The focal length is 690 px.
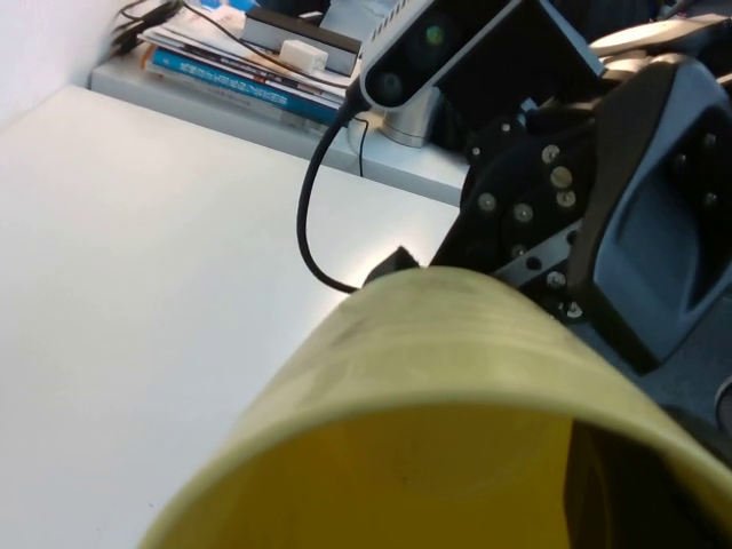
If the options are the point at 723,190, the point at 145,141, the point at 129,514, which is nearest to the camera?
the point at 723,190

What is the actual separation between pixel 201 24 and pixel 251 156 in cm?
25.3

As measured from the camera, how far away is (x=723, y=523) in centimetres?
8.8

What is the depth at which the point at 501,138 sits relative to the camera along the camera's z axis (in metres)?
0.23

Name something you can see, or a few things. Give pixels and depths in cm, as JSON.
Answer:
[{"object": "stacked books", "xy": [235, 80], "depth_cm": 99.5}]

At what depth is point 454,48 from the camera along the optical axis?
229mm

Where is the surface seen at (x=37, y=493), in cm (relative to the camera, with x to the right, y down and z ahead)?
(-20.4, 13.2, 43.8)

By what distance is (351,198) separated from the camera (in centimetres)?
100.7

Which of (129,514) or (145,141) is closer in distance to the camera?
(129,514)

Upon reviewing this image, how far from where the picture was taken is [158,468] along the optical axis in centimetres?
48.3

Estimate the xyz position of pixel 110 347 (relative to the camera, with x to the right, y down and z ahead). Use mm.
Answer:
(-209, 53, 578)

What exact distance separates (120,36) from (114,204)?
1.314 ft

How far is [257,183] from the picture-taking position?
0.96 m

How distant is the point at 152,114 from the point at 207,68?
131 mm

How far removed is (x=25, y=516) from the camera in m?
0.42

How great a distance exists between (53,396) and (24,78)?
516 mm

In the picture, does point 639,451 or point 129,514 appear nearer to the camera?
point 639,451

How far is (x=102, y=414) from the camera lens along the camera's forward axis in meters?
0.51
